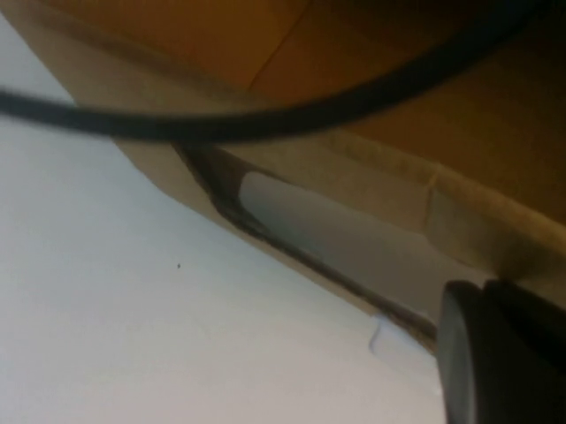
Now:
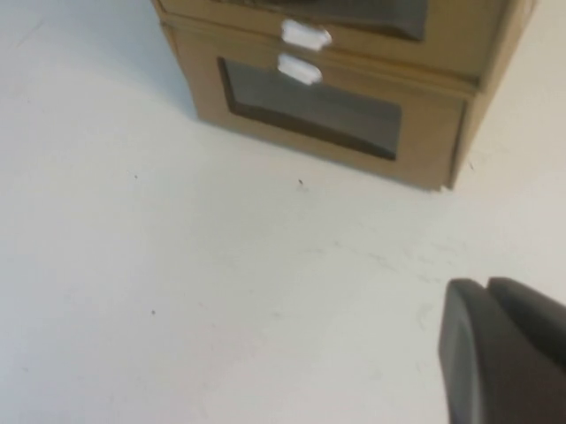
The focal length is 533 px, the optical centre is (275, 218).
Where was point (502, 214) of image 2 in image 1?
out of view
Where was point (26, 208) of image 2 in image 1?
[31, 279]
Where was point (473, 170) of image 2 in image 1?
out of view
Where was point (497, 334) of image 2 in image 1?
on the gripper
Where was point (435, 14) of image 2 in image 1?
out of view
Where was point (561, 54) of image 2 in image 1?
out of view
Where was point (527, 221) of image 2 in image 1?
out of view
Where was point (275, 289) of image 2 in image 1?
out of view
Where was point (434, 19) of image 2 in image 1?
out of view
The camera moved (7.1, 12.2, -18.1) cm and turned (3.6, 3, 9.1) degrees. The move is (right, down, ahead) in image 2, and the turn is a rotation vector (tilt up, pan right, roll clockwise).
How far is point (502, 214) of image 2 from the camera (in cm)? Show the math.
Match in image 1: out of view, so can't triangulate
Estimated depth ≈ 48.6 cm
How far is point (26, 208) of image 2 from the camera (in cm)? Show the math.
Match in image 1: (31, 279)
Lens distortion: small
Without the rotation = (31, 279) rotated by (-3.6, -3, -9.1) degrees = (9, 357)
Parallax in y = 357 - 208 = 149 px
Pixels from centre = 357 - 218 = 139 px
Depth = (focal length · move down - pixels from centre · move ahead) / parallax = (533 · 12.2 - 139 · (-18.1)) / 149 = (6502.6 - (-2515.9)) / 149 = 9018.5 / 149 = 60.5 cm
